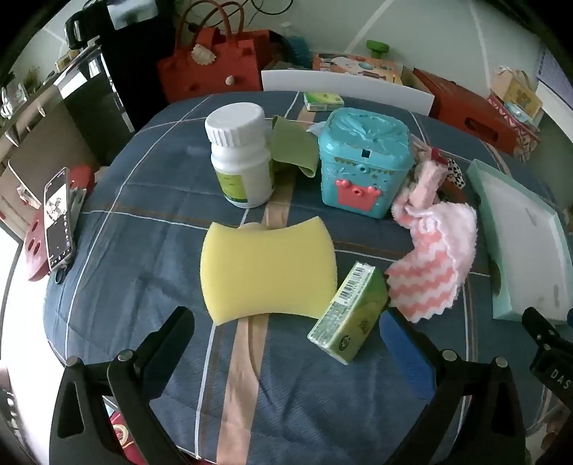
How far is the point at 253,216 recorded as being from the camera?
0.227m

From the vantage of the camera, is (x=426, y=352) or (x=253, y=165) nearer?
(x=426, y=352)

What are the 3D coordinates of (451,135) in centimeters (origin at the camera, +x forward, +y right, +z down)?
(30.8, 33.6, -22.3)

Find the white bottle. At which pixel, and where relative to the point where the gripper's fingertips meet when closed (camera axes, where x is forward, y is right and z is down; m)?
[242, 157], offset (0.044, -0.036, -0.110)

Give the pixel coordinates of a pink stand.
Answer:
[37, 251]

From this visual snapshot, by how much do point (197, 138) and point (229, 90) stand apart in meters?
0.270

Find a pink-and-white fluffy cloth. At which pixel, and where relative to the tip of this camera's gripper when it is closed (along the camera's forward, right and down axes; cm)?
(432, 257), offset (1.6, 11.7, -2.5)

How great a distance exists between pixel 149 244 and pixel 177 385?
0.151 meters

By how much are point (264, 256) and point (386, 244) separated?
125 mm

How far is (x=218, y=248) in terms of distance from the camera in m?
0.152

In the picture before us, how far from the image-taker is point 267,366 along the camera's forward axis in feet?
0.506

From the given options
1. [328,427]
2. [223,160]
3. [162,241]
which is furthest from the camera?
[162,241]

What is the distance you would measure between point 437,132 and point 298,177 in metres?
0.318

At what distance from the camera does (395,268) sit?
0.592 ft

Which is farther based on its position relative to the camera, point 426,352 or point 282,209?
point 282,209

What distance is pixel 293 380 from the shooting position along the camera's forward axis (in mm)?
147

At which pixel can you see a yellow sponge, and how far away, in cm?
[267,270], 15.0 cm

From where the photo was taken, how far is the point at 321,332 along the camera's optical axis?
0.422 ft

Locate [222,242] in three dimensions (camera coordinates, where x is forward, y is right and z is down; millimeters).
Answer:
(153, -45, -2)

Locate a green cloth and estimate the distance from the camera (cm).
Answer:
[292, 146], 20.4 cm

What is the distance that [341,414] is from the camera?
0.423 ft

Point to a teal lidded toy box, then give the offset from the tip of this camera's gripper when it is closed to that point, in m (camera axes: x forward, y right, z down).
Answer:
(362, 162), offset (0.025, 0.060, -0.099)

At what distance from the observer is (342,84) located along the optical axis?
14.98 inches
